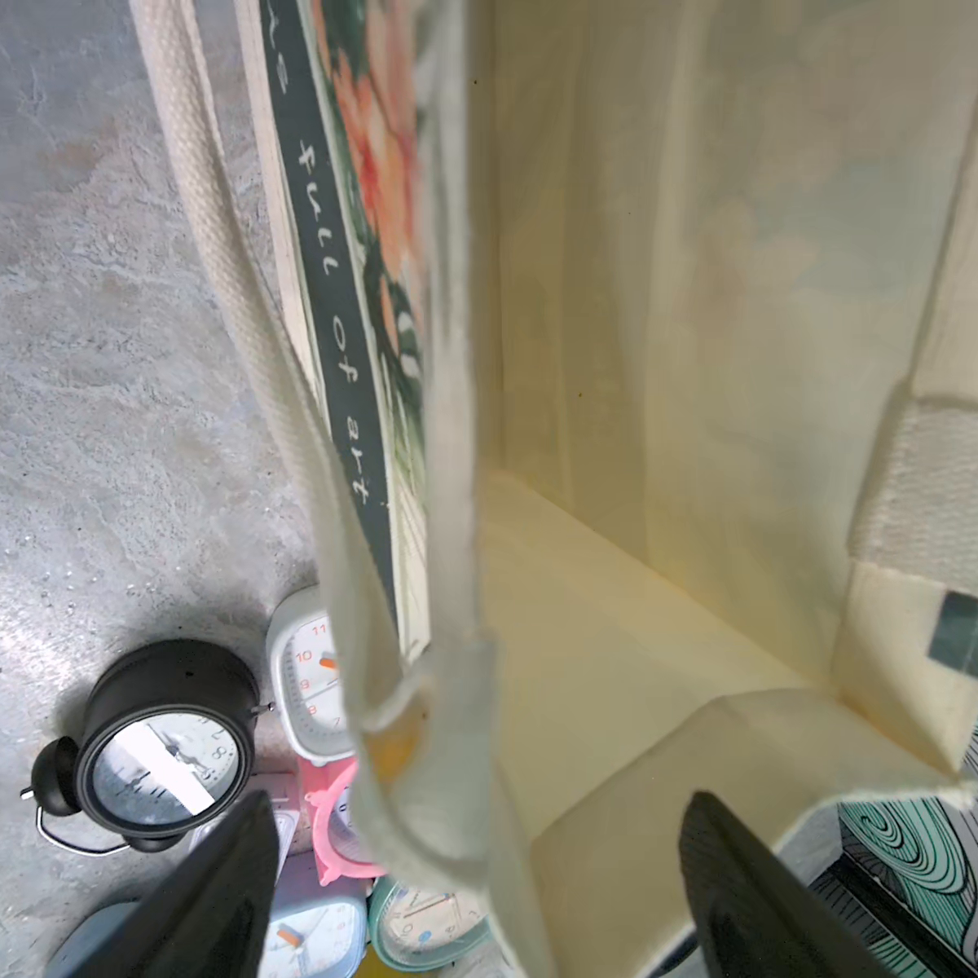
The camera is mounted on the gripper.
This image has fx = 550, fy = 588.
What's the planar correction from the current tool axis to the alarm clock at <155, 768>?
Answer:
6.7 in to the left; 6.4 in down.
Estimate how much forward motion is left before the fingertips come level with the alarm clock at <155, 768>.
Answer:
5.4 in.
